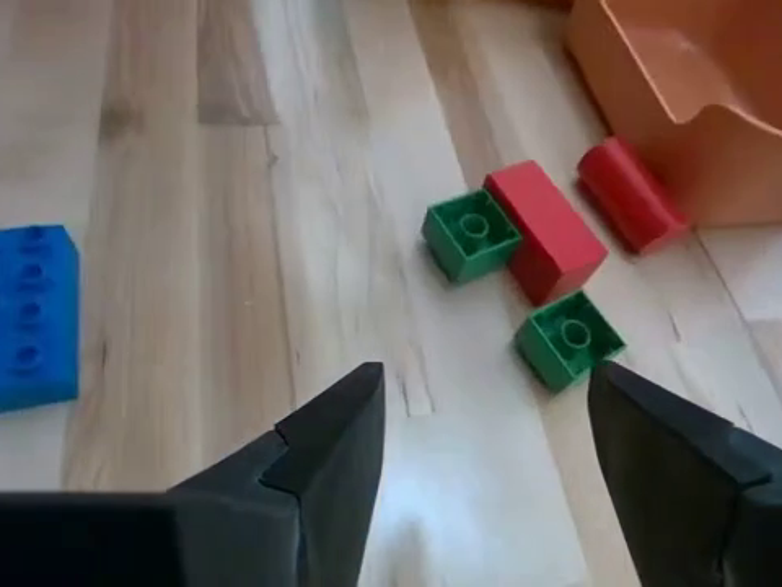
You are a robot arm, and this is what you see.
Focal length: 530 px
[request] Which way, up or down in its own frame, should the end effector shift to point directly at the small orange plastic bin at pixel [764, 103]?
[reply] up
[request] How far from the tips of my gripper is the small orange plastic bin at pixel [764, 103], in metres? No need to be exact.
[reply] about 0.36m
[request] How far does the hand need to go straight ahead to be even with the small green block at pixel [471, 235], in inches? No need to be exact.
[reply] about 5in
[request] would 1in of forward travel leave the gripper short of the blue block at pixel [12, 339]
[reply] yep
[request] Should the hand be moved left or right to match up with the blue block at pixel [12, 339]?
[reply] left
